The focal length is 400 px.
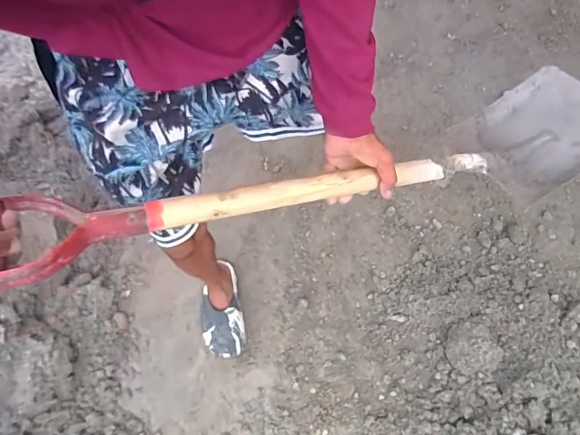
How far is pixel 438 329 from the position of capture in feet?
3.689

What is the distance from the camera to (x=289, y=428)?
1.075 meters

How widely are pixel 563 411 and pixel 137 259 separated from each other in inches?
48.58

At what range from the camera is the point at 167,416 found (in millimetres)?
1085

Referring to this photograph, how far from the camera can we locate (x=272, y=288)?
1.187 m

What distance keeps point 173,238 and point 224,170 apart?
0.634m

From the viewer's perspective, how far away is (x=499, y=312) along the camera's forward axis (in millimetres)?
1070

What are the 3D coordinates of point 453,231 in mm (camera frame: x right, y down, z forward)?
(507, 45, 1219)

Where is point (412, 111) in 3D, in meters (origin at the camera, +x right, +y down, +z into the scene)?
(0.430, -0.373, 1.388)

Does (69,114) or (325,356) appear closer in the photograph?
(69,114)

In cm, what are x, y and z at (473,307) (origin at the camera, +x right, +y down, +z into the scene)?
(50.7, 24.8, 107.9)

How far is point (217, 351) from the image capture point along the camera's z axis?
110.2cm

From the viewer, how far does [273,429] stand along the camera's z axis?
1.074 meters

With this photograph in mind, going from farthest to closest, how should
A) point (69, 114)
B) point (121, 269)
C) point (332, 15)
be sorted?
point (121, 269), point (69, 114), point (332, 15)

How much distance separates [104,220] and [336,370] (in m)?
0.861

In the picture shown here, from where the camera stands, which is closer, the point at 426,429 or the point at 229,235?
the point at 426,429

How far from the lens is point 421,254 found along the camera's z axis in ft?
3.911

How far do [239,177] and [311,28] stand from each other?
883 mm

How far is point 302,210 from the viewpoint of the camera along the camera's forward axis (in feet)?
4.167

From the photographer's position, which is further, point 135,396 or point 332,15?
point 135,396

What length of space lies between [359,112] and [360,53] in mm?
78

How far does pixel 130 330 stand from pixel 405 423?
0.783 m

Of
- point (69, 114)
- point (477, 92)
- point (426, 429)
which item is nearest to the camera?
point (69, 114)
